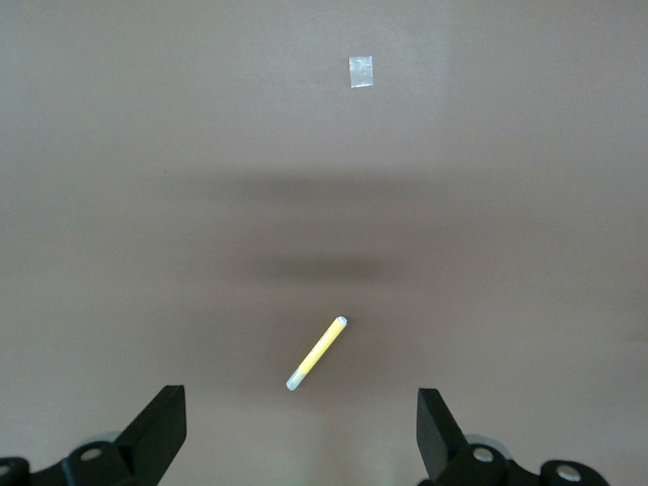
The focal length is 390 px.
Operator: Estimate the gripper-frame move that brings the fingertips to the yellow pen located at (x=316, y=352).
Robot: 0.5 centimetres left / 11.0 centimetres down / 35.3 centimetres forward.
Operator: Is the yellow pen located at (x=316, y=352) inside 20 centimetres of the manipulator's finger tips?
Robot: No.
